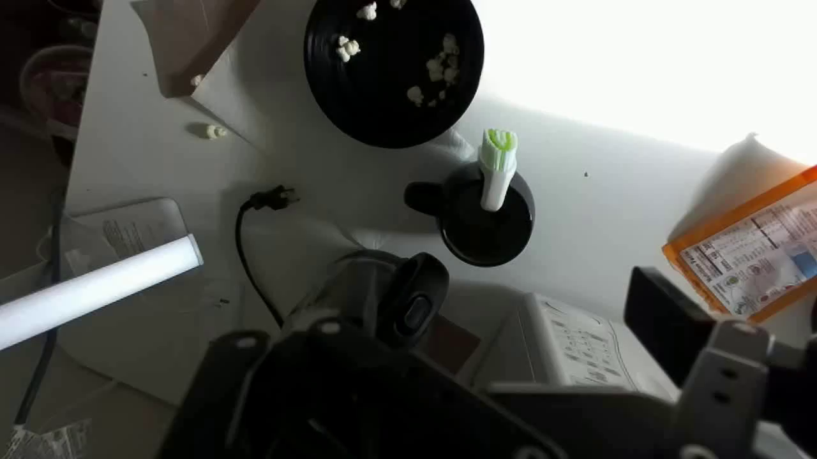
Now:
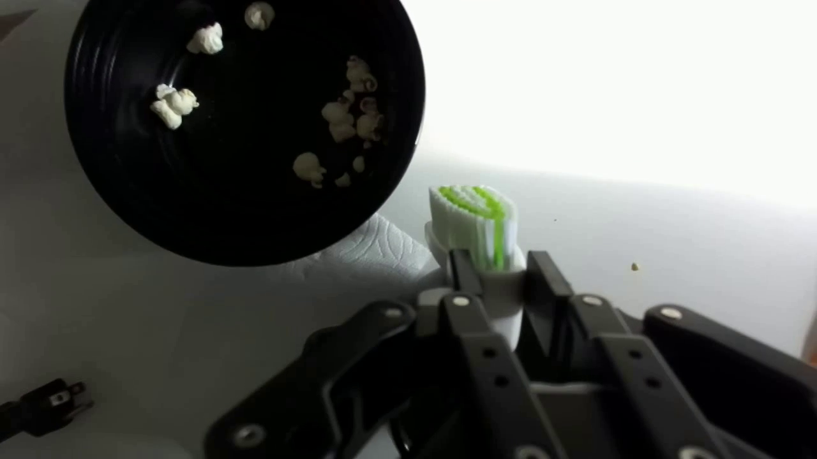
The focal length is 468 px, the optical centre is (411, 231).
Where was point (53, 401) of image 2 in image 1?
[282, 195]
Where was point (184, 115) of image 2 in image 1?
[351, 55]
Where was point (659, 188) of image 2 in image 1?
[612, 131]
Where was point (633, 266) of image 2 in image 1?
[585, 174]
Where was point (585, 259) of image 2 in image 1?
[559, 165]
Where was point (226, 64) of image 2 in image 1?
[377, 27]
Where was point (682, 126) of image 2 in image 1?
[635, 96]
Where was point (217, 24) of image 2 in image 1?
[374, 3]
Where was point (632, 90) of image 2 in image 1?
[610, 70]
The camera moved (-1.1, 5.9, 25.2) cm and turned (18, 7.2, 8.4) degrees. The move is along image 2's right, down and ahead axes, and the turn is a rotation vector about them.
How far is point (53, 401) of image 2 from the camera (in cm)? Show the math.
In image 1: (282, 195)
Lens distortion: small
Corrected for the turn = (282, 195) rotated by (-18, -7.2, -8.4) degrees = (217, 371)
Parallax in x = 217 - 53 = 164 px
Pixels from centre = 217 - 411 = -194 px
Depth = (focal length * move right - pixels from centre * move ahead) / parallax = (468 * (-1.1) - (-194) * 25.2) / 164 = (-514.8 - (-4888.8)) / 164 = 4374 / 164 = 26.7 cm
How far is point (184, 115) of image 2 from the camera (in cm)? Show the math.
In image 1: (351, 55)
Lens distortion: small
Corrected for the turn = (351, 55) rotated by (-18, -7.2, -8.4) degrees = (281, 221)
Parallax in y = 221 - 115 = 106 px
Pixels from centre = 221 - 231 = -10 px
Depth = (focal length * move down - pixels from centre * move ahead) / parallax = (468 * 5.9 - (-10) * 25.2) / 106 = (2761.2 - (-252)) / 106 = 3013.2 / 106 = 28.4 cm
